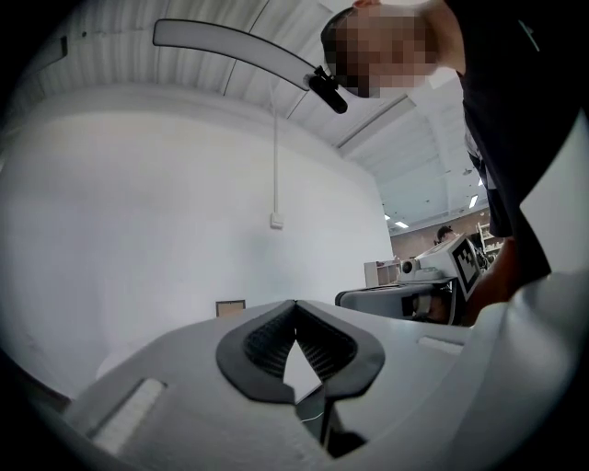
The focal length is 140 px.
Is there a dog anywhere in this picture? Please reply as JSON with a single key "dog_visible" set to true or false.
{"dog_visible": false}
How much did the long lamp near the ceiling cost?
The photo can't tell
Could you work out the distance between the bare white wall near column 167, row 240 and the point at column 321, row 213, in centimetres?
approximately 124.0 cm
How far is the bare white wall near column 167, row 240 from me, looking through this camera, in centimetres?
approximately 63.2 cm
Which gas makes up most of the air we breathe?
Nitrogen
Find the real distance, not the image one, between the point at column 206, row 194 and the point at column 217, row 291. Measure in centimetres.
approximately 61.8 cm
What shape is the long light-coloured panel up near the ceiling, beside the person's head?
A long, gently curved strip
